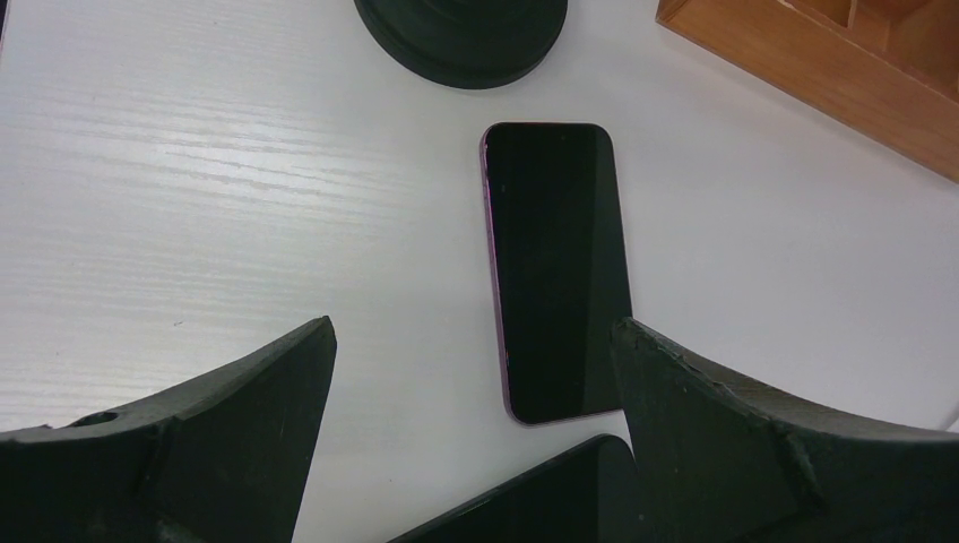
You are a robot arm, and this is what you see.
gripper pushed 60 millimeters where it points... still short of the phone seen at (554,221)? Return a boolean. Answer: true
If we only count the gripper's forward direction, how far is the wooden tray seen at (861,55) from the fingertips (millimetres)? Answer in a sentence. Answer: Depth-wise, along the approach, the wooden tray lies in front of the fingers by 178 millimeters.
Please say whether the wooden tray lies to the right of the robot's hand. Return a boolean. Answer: true
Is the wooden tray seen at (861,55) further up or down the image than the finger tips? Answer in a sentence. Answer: In the image, the wooden tray seen at (861,55) appears further up.
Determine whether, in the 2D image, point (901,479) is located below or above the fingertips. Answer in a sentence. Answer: Point (901,479) appears below the fingertips in the 2D image.
